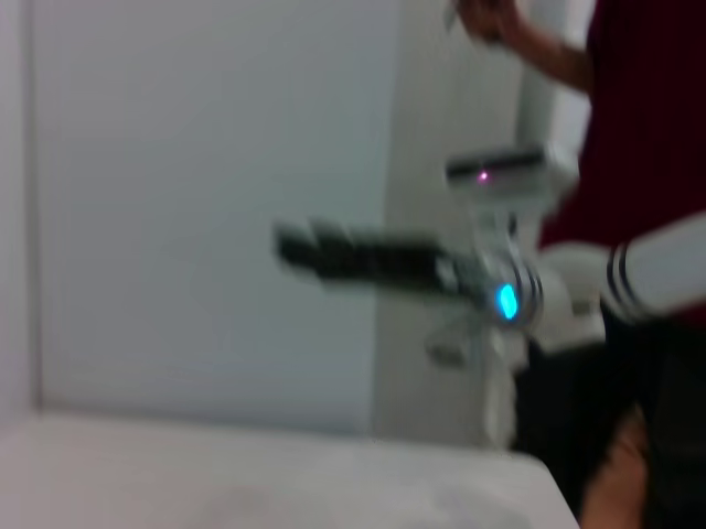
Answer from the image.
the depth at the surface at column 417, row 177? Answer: 177.0 centimetres
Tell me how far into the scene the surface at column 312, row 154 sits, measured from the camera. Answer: 76.1 centimetres
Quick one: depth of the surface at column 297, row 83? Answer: 74.7 centimetres
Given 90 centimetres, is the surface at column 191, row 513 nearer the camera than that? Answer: Yep
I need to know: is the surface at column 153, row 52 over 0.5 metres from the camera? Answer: Yep
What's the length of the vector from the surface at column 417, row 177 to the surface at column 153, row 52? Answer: 110.1 centimetres
